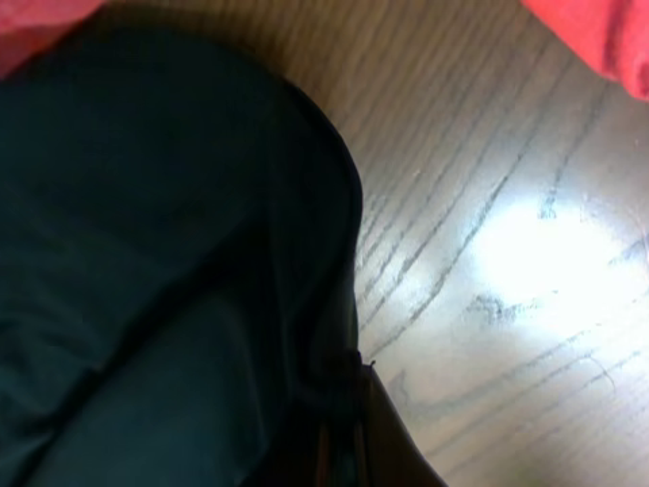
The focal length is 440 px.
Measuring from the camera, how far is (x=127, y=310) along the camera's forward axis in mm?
208

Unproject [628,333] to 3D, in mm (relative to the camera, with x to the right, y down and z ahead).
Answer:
(140, 42, 197)

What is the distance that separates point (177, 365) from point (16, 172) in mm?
110

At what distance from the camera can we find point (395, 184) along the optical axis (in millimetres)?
171

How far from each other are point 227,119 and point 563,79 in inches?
4.71

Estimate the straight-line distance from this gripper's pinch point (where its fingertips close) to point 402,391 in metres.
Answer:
0.141

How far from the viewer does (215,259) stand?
7.55 inches

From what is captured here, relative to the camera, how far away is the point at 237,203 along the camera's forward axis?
18.0 centimetres

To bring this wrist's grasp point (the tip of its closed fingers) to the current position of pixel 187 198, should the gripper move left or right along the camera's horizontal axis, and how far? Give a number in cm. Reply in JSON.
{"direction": "left", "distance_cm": 5.9}

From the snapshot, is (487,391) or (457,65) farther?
(487,391)

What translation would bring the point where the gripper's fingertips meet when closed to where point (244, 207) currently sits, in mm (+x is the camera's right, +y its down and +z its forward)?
(-35, -49, 85)

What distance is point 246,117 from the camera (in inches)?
6.36

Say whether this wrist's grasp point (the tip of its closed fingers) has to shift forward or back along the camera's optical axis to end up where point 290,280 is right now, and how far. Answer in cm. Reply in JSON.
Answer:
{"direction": "forward", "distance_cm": 9.4}

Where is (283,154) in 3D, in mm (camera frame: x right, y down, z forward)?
(-16, -34, 167)

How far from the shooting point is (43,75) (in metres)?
0.157

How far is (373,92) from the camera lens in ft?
0.511

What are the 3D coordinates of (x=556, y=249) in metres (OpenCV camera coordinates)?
(0.097, 0.003, 0.179)

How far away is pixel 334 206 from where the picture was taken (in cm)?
17.5

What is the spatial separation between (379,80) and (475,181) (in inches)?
2.11

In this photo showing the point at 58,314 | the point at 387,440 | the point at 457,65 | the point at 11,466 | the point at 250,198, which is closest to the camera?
the point at 387,440

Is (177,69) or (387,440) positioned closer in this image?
(387,440)

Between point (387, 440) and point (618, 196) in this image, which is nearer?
point (387, 440)

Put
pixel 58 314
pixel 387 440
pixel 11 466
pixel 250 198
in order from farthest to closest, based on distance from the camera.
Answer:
pixel 11 466
pixel 58 314
pixel 250 198
pixel 387 440

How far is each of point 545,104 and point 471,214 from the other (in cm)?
4.8

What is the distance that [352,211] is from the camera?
0.576ft

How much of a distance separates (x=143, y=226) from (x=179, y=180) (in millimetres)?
28

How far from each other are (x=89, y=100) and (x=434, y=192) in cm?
13.3
